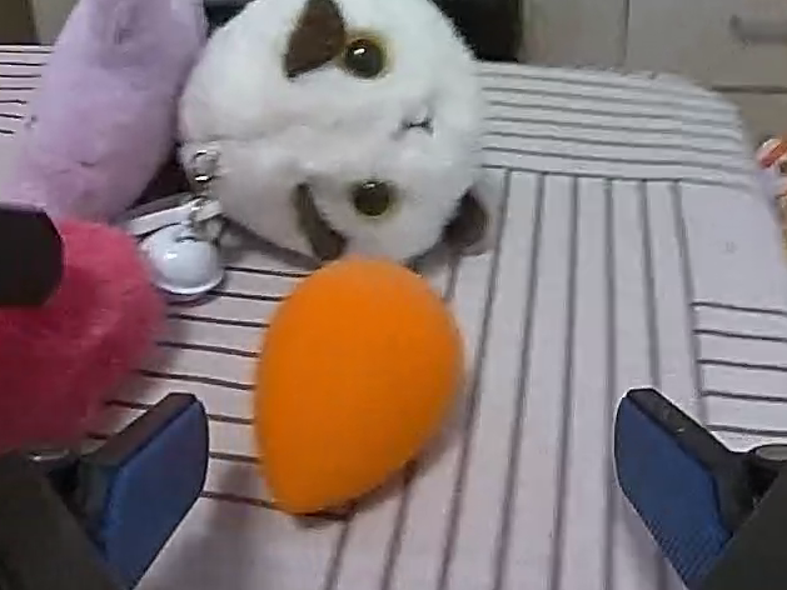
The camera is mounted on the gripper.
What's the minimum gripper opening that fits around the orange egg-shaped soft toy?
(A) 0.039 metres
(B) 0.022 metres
(A)
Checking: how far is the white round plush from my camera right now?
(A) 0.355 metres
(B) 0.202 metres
(B)
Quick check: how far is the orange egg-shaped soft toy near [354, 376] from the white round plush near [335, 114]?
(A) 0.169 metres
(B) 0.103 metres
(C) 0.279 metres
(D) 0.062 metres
(D)
